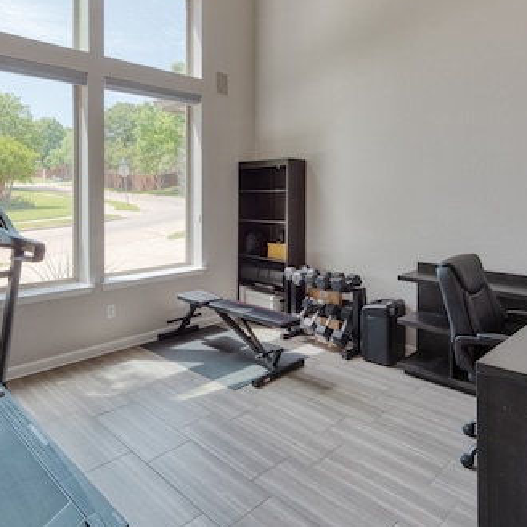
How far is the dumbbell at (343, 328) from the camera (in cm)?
398.6
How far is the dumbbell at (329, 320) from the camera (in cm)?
413.7
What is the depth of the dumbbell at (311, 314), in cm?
427.3
